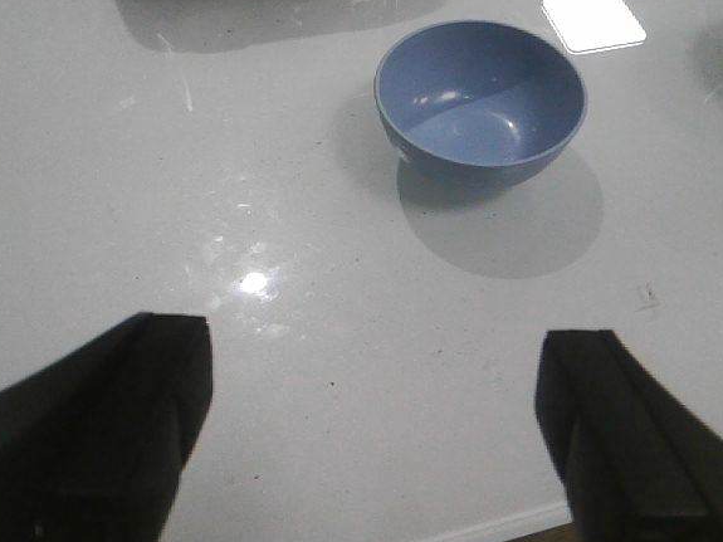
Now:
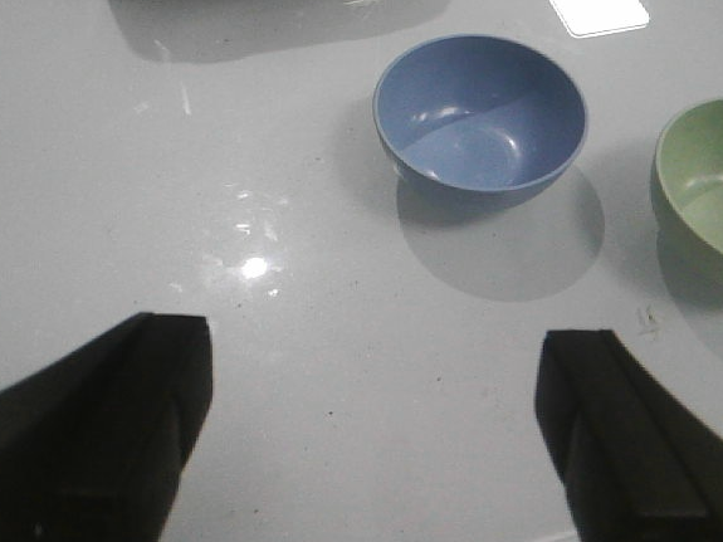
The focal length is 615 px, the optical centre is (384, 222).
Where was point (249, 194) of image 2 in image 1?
[250, 177]
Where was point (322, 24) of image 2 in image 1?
[323, 16]
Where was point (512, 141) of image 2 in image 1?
[512, 123]
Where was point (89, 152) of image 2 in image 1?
[92, 136]
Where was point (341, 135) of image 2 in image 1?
[342, 120]
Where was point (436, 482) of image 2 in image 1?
[439, 452]
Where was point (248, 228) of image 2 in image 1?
[250, 208]
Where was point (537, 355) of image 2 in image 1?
[539, 329]
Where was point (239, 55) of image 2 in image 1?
[241, 45]
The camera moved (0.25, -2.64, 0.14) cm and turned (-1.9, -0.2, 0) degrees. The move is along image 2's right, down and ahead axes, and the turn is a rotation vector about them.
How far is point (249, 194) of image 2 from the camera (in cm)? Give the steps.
Match in image 1: (250, 177)
Lens distortion: small
Without the rotation = (250, 177) rotated by (1.9, 0.2, 0) degrees = (252, 156)
Disparity in y = 156 - 194 = -38 px
Pixels from centre = 156 - 222 = -66 px
Depth = (focal length * move down - pixels from centre * move ahead) / disparity = (615 * (-2.64) - (-66) * 0.14) / (-38) = (-1623.6 - (-9.24)) / (-38) = -1614.36 / (-38) = 42.5 cm
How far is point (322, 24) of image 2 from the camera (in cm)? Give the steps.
Match in image 1: (323, 16)
Lens distortion: small
Without the rotation = (323, 16) rotated by (1.9, 0.2, 0) degrees = (324, -7)
Disparity in y = -7 - 24 = -31 px
Pixels from centre = -7 - 222 = -229 px
Depth = (focal length * move down - pixels from centre * move ahead) / disparity = (615 * (-2.64) - (-229) * 0.14) / (-31) = (-1623.6 - (-32.06)) / (-31) = -1591.54 / (-31) = 51.3 cm
